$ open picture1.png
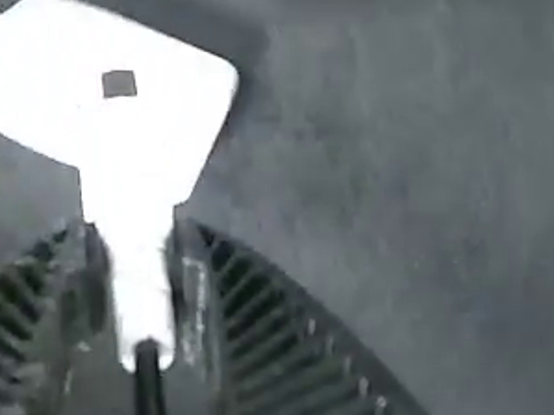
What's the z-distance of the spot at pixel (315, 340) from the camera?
10.5 centimetres
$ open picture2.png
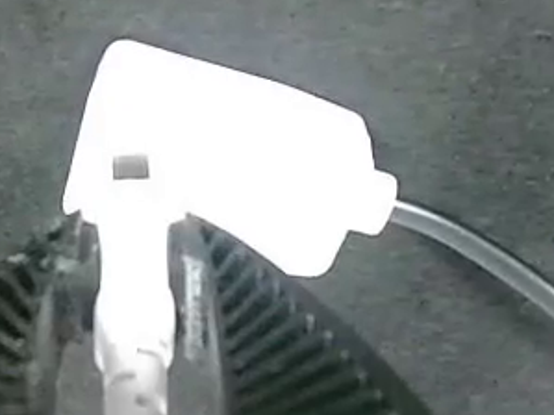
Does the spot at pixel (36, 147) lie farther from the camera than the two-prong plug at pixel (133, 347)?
Yes
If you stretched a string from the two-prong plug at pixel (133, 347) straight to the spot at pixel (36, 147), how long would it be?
5.5 centimetres
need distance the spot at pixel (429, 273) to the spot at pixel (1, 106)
9.1 centimetres
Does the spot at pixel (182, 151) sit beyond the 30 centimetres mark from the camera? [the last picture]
No
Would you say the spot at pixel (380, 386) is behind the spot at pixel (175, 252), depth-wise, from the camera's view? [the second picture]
No
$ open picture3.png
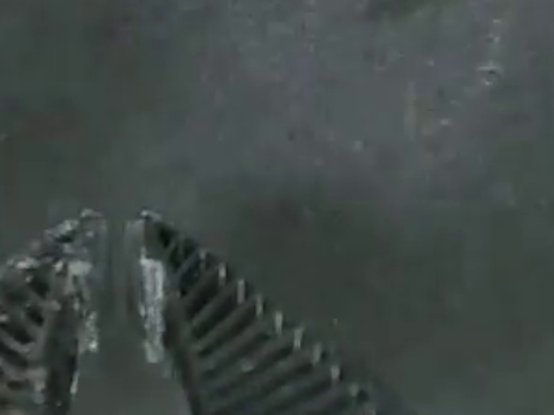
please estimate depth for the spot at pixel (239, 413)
9.6 centimetres
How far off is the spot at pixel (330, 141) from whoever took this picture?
16.7 centimetres
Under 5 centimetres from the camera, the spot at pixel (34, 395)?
No
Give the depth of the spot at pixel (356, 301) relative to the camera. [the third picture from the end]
20.9 centimetres
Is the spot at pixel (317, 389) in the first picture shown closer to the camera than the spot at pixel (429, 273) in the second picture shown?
Yes
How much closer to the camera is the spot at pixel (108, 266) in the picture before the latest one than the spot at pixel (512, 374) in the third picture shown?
6.2 centimetres
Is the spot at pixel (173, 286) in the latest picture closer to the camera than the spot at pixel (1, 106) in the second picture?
Yes
